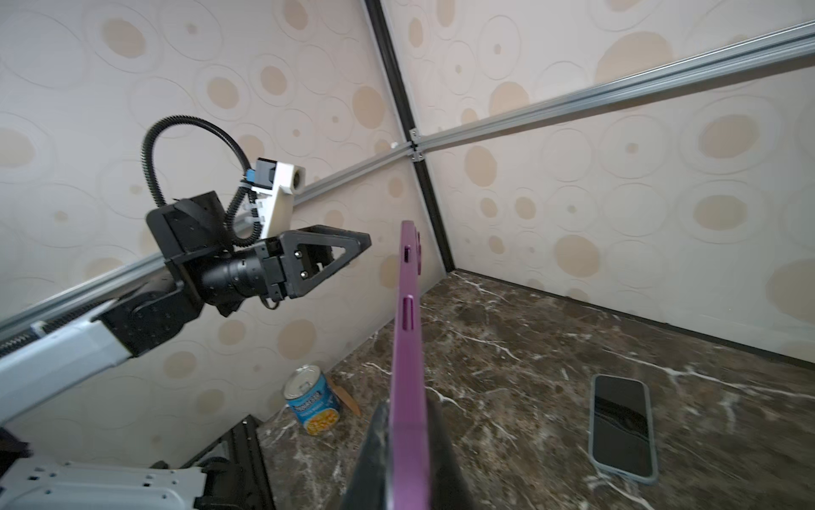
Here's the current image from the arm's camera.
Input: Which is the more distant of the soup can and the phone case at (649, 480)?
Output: the soup can
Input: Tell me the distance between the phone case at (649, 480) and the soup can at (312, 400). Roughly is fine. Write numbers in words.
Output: fifty-four centimetres
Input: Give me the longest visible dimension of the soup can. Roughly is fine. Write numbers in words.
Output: thirteen centimetres
